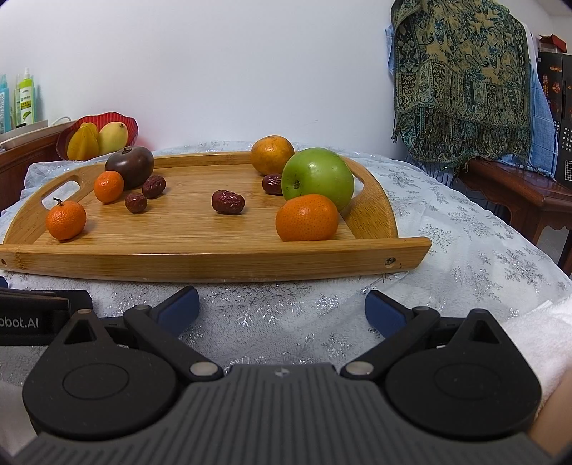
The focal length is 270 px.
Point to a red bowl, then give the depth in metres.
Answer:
(68, 136), 0.465 metres

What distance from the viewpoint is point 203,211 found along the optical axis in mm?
230

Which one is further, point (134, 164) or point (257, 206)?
point (134, 164)

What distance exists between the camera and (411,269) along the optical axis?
0.557 ft

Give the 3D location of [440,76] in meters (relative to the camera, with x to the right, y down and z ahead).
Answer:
(0.399, -0.384, 0.506)

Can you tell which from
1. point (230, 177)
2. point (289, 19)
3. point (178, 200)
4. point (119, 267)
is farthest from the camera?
point (289, 19)

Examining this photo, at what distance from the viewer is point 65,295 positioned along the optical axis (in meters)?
0.11

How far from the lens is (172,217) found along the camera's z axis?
0.725ft

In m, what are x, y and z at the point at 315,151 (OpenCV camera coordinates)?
(0.025, -0.060, 0.203)

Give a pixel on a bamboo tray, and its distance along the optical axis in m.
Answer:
(215, 261), 0.149 m

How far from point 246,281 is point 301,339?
0.05 m

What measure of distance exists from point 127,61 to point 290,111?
494 millimetres

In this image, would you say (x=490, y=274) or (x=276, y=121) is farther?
(x=276, y=121)

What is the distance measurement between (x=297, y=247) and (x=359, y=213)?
0.278 feet

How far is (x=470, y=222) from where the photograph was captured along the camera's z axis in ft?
0.86

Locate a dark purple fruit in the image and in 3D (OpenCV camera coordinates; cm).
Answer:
[129, 166], at (-17.7, -7.1, 26.5)

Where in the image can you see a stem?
(59, 202)

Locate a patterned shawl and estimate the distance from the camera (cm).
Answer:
(461, 79), 53.9 cm

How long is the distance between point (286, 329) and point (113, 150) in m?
0.55

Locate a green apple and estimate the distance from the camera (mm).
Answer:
(317, 179), 191 mm

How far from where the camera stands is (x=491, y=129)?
0.58m

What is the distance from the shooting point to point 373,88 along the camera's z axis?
0.65 meters

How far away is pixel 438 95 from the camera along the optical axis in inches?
20.53
